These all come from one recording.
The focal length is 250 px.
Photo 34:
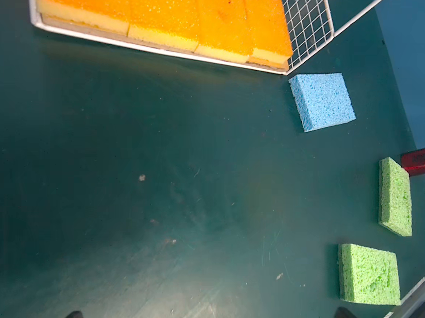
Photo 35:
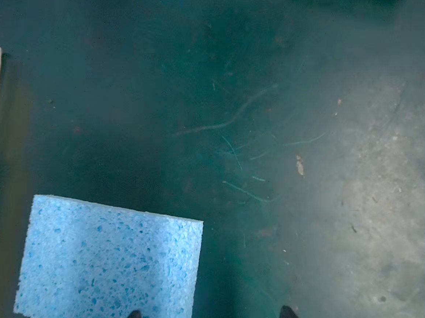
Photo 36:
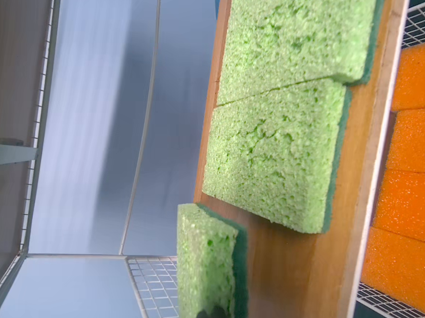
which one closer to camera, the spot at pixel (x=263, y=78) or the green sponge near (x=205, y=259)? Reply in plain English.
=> The green sponge near (x=205, y=259) is closest.
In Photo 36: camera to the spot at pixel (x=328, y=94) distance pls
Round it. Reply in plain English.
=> 12 cm.
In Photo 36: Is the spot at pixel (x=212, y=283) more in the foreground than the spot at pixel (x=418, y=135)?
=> yes
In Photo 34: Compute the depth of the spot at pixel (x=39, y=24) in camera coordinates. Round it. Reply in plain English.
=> Estimated at 21 cm.
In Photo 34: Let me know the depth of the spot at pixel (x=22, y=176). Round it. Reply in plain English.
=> Approximately 18 cm.
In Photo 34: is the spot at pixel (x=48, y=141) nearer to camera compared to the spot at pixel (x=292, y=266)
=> yes
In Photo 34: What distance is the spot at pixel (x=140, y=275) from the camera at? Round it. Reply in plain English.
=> Depth: 20 cm.
